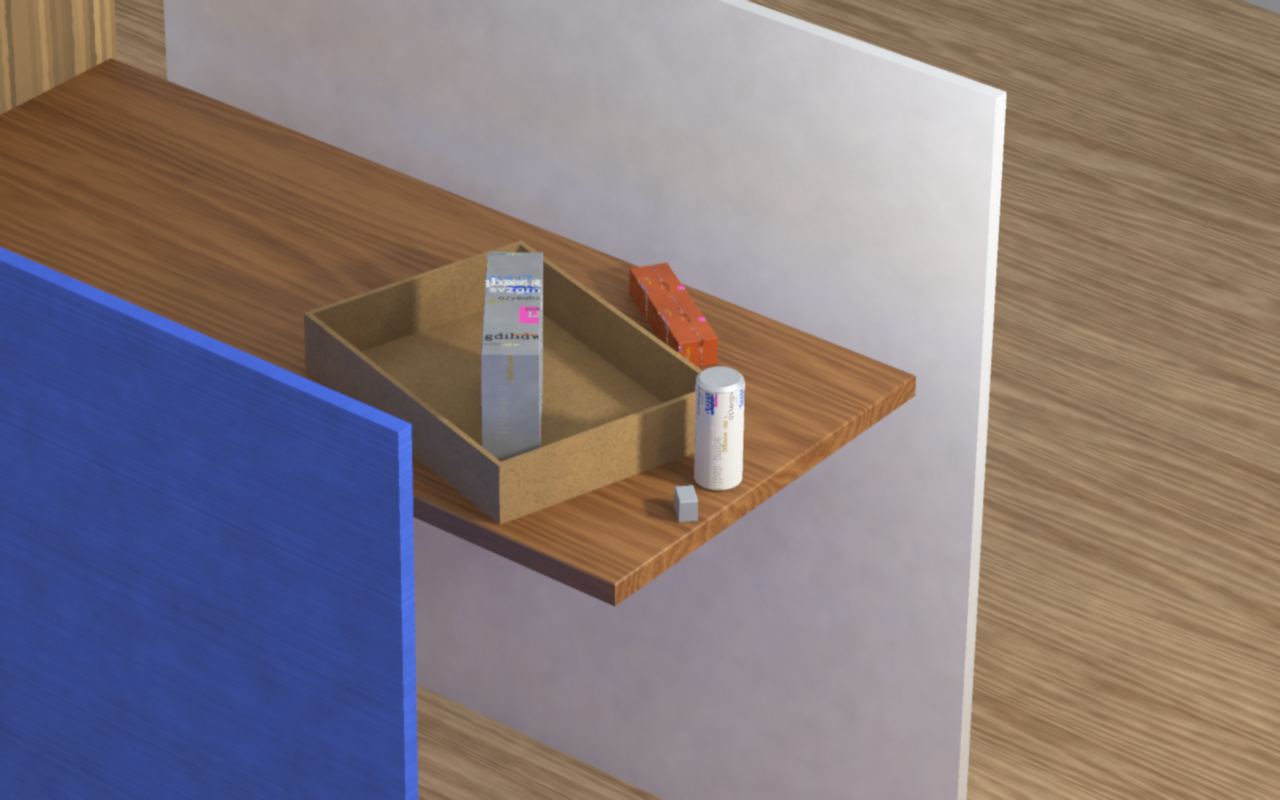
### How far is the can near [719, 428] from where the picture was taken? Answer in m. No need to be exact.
5.1 metres

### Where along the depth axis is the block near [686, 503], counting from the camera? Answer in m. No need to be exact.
5.1 metres

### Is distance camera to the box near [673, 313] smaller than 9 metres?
Yes

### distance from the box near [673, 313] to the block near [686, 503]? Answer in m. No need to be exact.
0.4 metres

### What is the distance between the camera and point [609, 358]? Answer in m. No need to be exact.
5.4 metres

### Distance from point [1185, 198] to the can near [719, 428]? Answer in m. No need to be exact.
2.6 metres

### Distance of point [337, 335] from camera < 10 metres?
Yes

